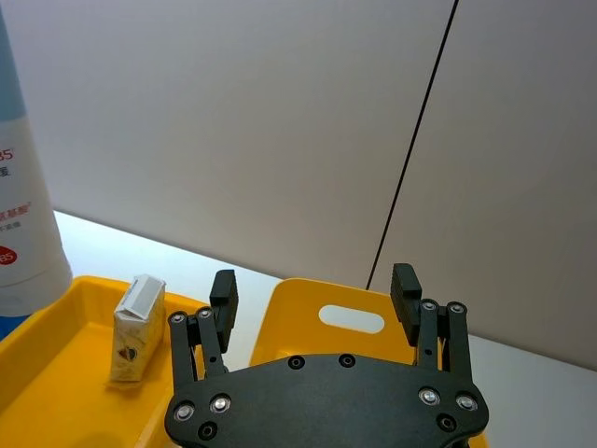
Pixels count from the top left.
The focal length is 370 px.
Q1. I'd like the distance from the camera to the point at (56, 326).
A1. 406 millimeters

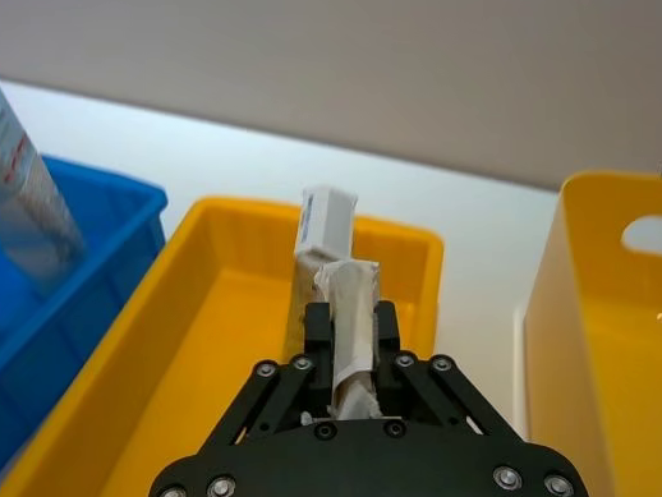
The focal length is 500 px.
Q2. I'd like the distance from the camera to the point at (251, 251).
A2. 378 millimeters

